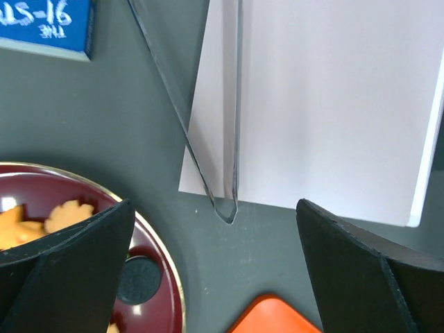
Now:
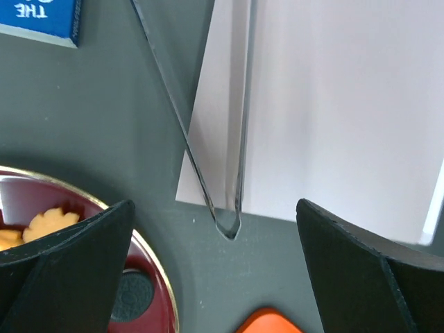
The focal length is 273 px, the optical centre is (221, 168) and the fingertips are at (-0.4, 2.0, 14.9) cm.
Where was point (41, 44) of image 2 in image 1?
[60, 60]
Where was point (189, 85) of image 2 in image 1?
[188, 91]
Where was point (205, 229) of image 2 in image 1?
[206, 218]
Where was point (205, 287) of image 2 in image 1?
[209, 274]
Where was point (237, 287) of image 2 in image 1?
[239, 274]
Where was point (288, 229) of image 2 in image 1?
[285, 217]
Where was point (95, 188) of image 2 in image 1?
[107, 182]
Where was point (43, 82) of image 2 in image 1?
[61, 92]
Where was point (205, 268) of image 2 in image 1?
[208, 255]
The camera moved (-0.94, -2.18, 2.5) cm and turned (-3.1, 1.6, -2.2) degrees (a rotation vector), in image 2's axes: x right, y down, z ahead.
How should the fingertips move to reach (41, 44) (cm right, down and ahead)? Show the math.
In image 1: (60, 60)
Lens distortion: too large to triangulate
Depth by eye ≈ 21.5 cm
Right of the camera ≈ -14.4 cm
Down from the camera ≈ -9.9 cm
Offset = (right, down, depth) − fingertips = (-14.4, -9.9, 21.5) − (-0.4, 2.0, 14.9) = (-14.0, -11.9, 6.6) cm
Between the fingers? no
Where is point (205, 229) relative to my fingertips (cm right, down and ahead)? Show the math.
In image 1: (206, 218)
Lens distortion: small
Without the rotation = (206, 218) rotated by (3.1, -1.6, 2.2) degrees = (197, 202)
Shift in y = 202 − 229 = -27 px
Pixels from centre = 202 − 168 = 34 px
Depth = (focal length × move down − pixels from centre × move ahead) / shift = (273 × (-2.18) − 34 × 2.5) / (-27) = (-595.14 − 85) / (-27) = -680.14 / (-27) = 25.2 cm
Right of the camera = (x − centre x) × depth / focal length = (205 − 221) × 25.2 / 273 = -1.5 cm
Down from the camera = (y − centre y) × depth / focal length = (229 − 168) × 25.2 / 273 = 5.6 cm
Offset = (right, down, depth) − fingertips = (-1.5, 5.6, 25.2) − (-0.4, 2.0, 14.9) = (-1.1, 3.6, 10.3) cm
Between the fingers? no
